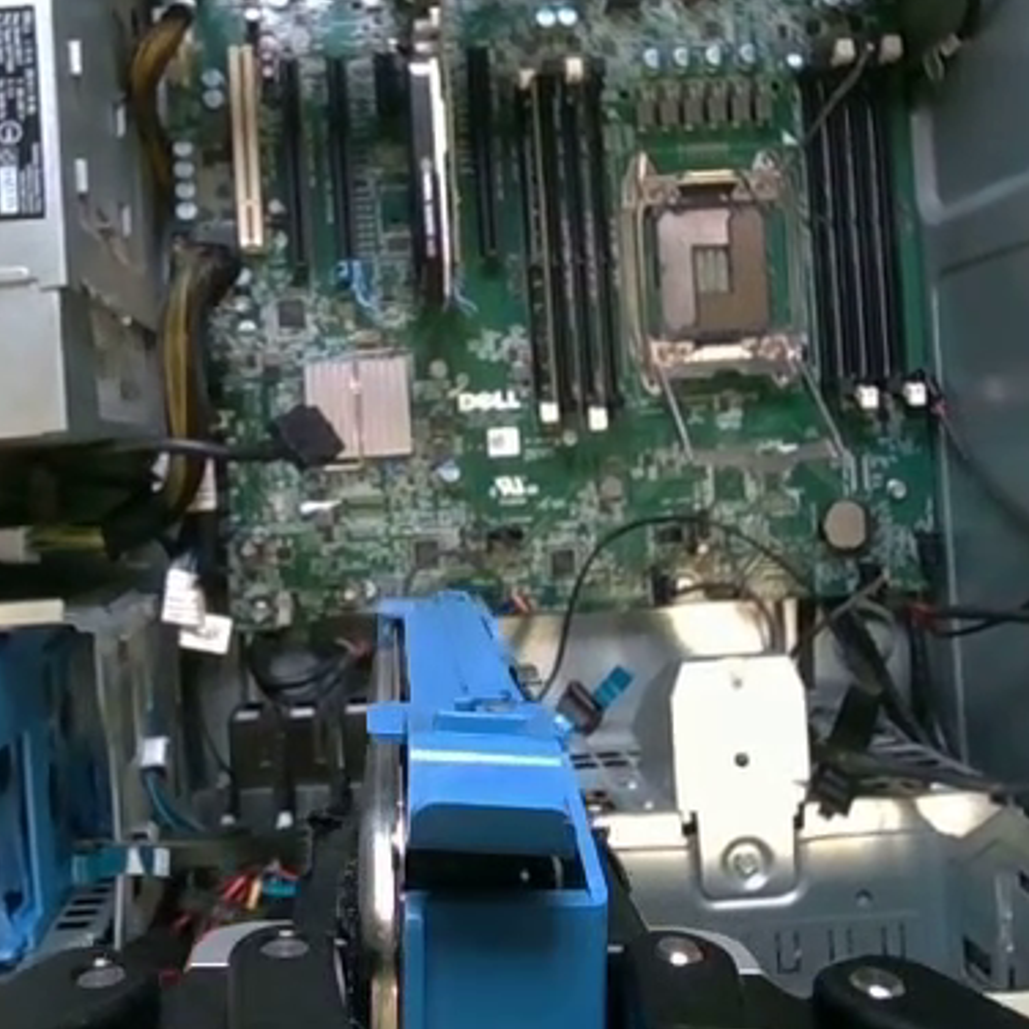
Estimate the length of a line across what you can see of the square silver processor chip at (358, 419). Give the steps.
True size ≈ 4.3 cm
Endpoints: (356, 357), (360, 458)
Size in the image = √((360 − 356)² + (458 − 357)²) = 101 px
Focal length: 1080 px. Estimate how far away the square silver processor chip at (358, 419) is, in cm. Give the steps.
Depth = focal length × true size ÷ size in the image = 1080 × 4.3 ÷ 101 = 46.0 cm
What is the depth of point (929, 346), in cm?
46.3
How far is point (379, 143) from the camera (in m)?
0.470
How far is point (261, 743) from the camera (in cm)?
39.4
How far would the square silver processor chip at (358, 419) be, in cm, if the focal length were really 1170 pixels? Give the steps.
Depth = focal length × true size ÷ size in the image = 1170 × 4.3 ÷ 101 = 49.8 cm
